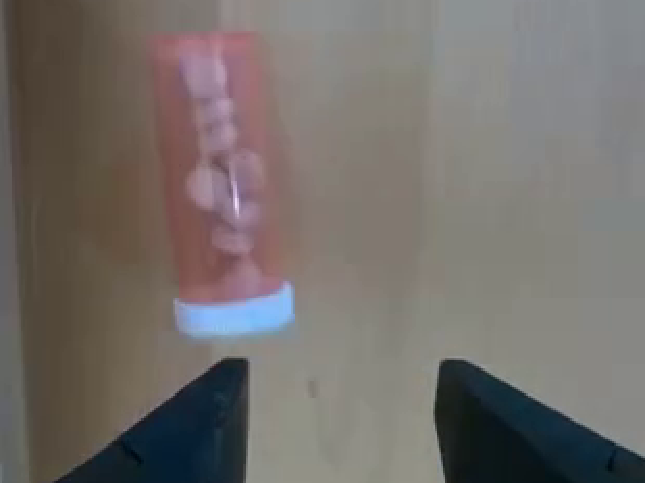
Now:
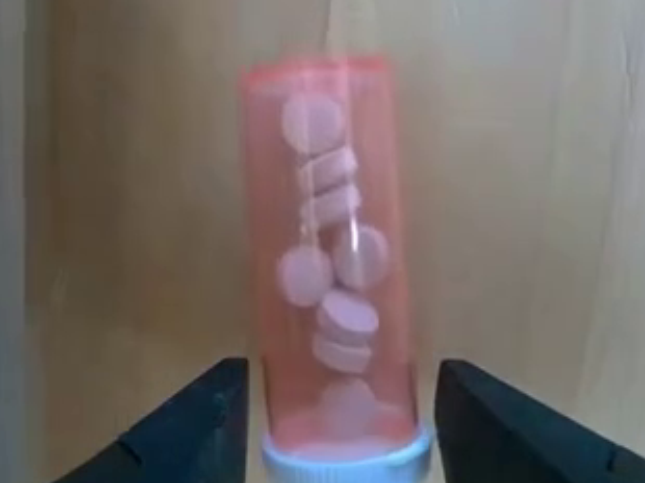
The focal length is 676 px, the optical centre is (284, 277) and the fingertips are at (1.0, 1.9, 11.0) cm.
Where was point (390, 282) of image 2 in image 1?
[265, 190]
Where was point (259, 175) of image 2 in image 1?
[166, 117]
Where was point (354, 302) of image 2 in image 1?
[245, 208]
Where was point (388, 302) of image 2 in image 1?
[265, 204]
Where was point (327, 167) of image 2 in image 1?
[216, 109]
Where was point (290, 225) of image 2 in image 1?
[192, 152]
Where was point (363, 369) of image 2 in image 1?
[249, 251]
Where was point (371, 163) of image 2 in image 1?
[247, 107]
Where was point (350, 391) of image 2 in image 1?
[240, 267]
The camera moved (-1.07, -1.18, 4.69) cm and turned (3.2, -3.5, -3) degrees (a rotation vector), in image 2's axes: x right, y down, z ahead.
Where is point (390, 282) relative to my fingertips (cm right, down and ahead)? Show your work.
In image 1: (265, 190)
Lens distortion: small
Without the rotation = (265, 190) rotated by (-3.2, 3.5, 3) degrees = (310, 228)
Parallax in x = 310 - 390 = -80 px
Pixels from centre = 310 - 284 = 26 px
Depth = (focal length * move right - pixels from centre * move ahead) / parallax = (676 * (-1.07) - 26 * 4.69) / (-80) = (-723.32 - 121.94) / (-80) = -845.26 / (-80) = 10.6 cm
Right of the camera = (x - centre x) * depth / focal length = (390 - 284) * 10.6 / 676 = 1.7 cm
Down from the camera = (y - centre y) * depth / focal length = (282 - 277) * 10.6 / 676 = 0.1 cm
From the fingertips = (right, down, depth) - fingertips = (1.7, 0.1, 10.6) - (1.0, 1.9, 11.0) = (0.7, -1.8, -0.4) cm
Would closing now pinch that exact spot? no
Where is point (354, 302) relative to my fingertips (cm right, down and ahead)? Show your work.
In image 1: (245, 208)
Lens distortion: small
Without the rotation = (245, 208) rotated by (-3.2, 3.5, 3) degrees = (289, 245)
Parallax in x = 289 - 354 = -65 px
Pixels from centre = 289 - 284 = 5 px
Depth = (focal length * move right - pixels from centre * move ahead) / parallax = (676 * (-1.07) - 5 * 4.69) / (-65) = (-723.32 - 23.45) / (-65) = -746.77 / (-65) = 11.5 cm
Right of the camera = (x - centre x) * depth / focal length = (354 - 284) * 11.5 / 676 = 1.2 cm
Down from the camera = (y - centre y) * depth / focal length = (302 - 277) * 11.5 / 676 = 0.4 cm
From the fingertips = (right, down, depth) - fingertips = (1.2, 0.4, 11.5) - (1.0, 1.9, 11.0) = (0.2, -1.5, 0.5) cm
Would closing now pinch that exact spot? maybe
